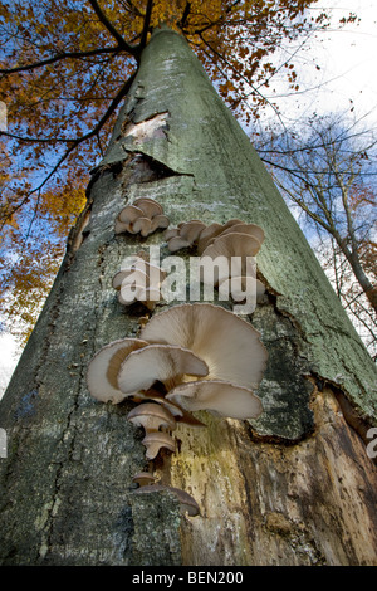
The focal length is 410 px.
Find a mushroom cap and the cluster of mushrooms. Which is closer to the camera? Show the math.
Mushroom cap: at (213, 341), depth: about 47.1 cm
Cluster of mushrooms: at (180, 347), depth: about 41.5 cm
Comparison: 41.5 < 47.1
Answer: cluster of mushrooms
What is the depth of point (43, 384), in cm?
50.0
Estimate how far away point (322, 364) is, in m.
0.48
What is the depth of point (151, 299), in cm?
56.3
